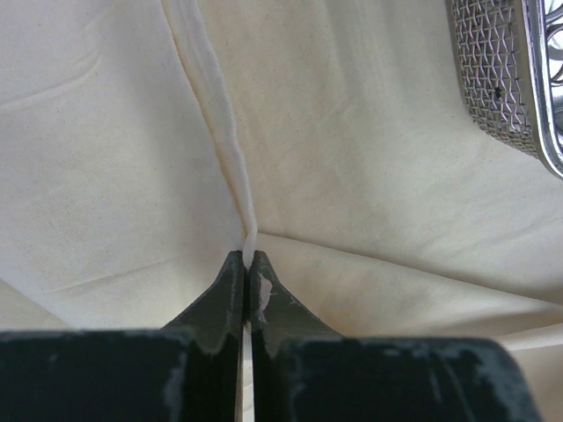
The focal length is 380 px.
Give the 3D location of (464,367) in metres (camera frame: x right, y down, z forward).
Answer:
(0.015, 0.013, 0.033)

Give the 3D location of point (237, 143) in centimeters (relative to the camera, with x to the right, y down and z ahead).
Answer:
(-2.4, -3.6, 20.4)

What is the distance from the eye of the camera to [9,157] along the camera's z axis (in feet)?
0.651

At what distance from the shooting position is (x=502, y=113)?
167 millimetres

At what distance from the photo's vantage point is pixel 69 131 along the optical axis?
196mm

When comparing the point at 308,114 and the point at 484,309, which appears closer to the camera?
the point at 308,114

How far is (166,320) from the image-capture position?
0.774 ft

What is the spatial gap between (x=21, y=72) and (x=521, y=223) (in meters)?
0.290

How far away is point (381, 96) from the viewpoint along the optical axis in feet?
0.668

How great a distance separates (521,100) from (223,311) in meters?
0.139

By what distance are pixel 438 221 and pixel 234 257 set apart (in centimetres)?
14.7

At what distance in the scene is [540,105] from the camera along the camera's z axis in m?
0.144

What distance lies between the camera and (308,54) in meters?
0.194

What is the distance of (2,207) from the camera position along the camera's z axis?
8.14 inches

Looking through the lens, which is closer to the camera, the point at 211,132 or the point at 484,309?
the point at 211,132

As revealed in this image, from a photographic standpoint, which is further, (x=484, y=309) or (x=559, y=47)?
(x=484, y=309)

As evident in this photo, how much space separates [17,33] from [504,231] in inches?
11.35

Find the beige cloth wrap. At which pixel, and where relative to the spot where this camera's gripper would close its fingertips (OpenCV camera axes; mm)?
(94, 132), offset (-87, -61, 48)
